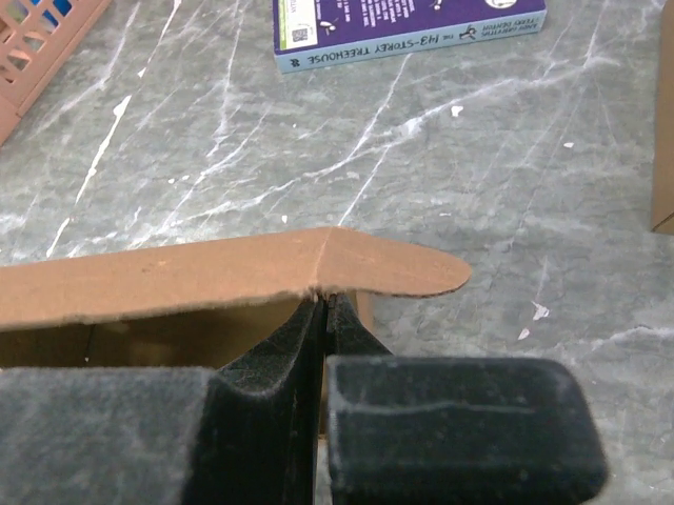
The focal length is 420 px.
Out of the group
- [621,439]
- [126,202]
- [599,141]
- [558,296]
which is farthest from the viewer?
[126,202]

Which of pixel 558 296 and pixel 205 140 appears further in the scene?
pixel 205 140

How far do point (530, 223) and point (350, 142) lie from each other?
13.0cm

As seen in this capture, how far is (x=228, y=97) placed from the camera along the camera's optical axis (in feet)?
1.052

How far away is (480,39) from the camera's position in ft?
1.002

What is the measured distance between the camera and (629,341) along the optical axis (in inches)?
8.63

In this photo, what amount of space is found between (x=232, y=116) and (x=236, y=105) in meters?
0.010

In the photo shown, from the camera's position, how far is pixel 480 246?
250 mm

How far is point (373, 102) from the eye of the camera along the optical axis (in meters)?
0.300

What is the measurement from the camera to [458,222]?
0.257m

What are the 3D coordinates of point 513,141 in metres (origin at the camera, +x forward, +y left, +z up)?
(0.273, -0.112, 0.072)

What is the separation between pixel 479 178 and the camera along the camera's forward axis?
266mm

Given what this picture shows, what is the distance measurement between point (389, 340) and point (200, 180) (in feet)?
0.569

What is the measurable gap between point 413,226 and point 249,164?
12.5 centimetres

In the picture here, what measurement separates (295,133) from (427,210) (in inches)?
4.42

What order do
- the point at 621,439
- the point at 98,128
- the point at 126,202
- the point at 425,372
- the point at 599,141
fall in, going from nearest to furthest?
1. the point at 425,372
2. the point at 621,439
3. the point at 599,141
4. the point at 126,202
5. the point at 98,128

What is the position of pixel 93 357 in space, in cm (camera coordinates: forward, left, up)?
(24.0, 14.7, -6.3)

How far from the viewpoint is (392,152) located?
11.12 inches

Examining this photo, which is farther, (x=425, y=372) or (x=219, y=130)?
(x=219, y=130)

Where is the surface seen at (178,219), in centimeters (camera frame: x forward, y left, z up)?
(28.5, 11.5, 2.1)

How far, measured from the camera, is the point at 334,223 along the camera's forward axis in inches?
10.57

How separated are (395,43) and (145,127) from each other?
0.201 m

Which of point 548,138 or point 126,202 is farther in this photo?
point 126,202
